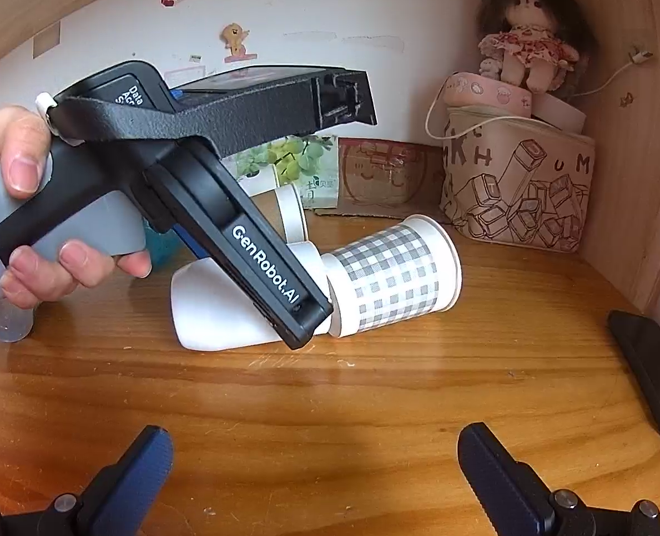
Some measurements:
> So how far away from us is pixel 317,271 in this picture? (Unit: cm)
Around 19.5 centimetres
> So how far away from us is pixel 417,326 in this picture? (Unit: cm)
Around 23.4 centimetres
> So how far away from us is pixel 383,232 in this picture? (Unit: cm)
Around 22.2 centimetres
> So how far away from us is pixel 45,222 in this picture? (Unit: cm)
Around 9.3 centimetres
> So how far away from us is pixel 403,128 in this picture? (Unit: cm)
Around 48.1 centimetres
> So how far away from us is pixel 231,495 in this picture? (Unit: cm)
Around 11.7 centimetres
